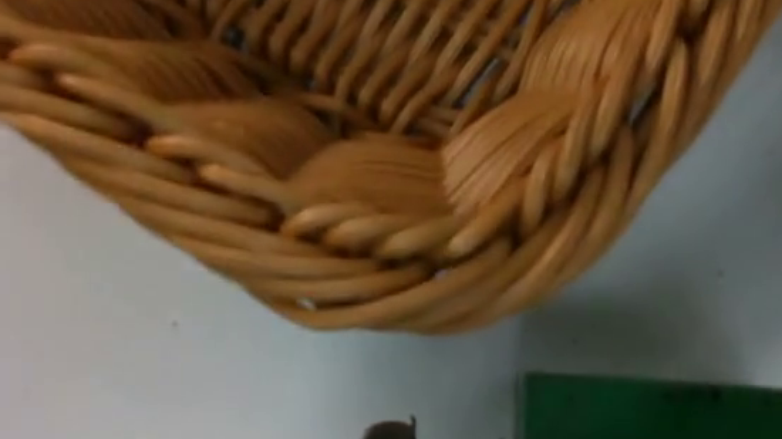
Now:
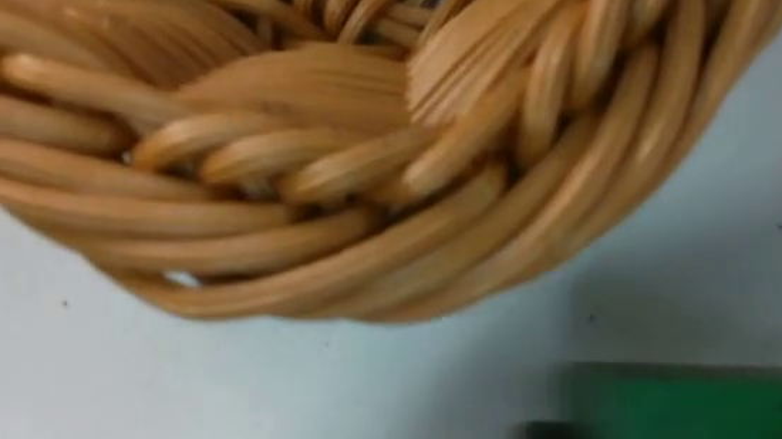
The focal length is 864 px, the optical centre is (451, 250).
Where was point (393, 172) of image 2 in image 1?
[442, 241]
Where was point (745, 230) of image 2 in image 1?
[694, 278]
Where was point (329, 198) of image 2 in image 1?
[401, 255]
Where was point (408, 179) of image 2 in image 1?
[451, 245]
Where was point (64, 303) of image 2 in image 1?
[175, 324]
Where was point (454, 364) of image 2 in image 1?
[470, 376]
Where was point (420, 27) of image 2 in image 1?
[449, 123]
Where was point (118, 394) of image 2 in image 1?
[215, 394]
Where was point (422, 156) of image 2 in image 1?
[460, 231]
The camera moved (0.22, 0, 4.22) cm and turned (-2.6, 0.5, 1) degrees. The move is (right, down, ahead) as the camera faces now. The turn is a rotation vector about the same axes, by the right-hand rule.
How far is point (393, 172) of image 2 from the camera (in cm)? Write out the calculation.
In image 1: (442, 241)
Lens distortion: small
Corrected for the turn = (442, 241) rotated by (2.6, -0.5, -1) degrees = (434, 202)
Shift in x = 434 - 393 = 41 px
Pixels from centre = 434 - 451 = -17 px
Depth = (focal length * move right - pixels from centre * move ahead) / shift = (864 * 0.22 - (-17) * 4.22) / 41 = (190.08 - (-71.74)) / 41 = 261.82 / 41 = 6.4 cm
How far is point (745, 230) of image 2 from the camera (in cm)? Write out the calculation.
In image 1: (694, 278)
Lens distortion: small
Corrected for the turn = (694, 278) rotated by (2.6, -0.5, -1) degrees = (686, 235)
Shift in x = 686 - 745 = -59 px
Pixels from centre = 686 - 451 = 235 px
Depth = (focal length * move right - pixels from centre * move ahead) / shift = (864 * 0.22 - 235 * 4.22) / (-59) = (190.08 - 991.7) / (-59) = -801.62 / (-59) = 13.6 cm
